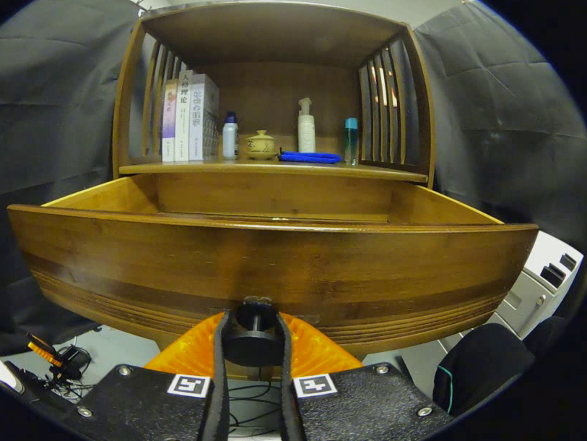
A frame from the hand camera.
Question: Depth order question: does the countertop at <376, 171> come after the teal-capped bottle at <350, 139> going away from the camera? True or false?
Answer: False.

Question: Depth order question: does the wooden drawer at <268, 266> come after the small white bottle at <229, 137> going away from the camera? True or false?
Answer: False.

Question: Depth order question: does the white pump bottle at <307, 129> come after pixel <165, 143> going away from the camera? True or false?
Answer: True.

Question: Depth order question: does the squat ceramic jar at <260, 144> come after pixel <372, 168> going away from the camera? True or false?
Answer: True.

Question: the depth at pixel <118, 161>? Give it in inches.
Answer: 12.2

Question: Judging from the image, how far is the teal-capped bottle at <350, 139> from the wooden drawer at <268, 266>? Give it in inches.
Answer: 21.6

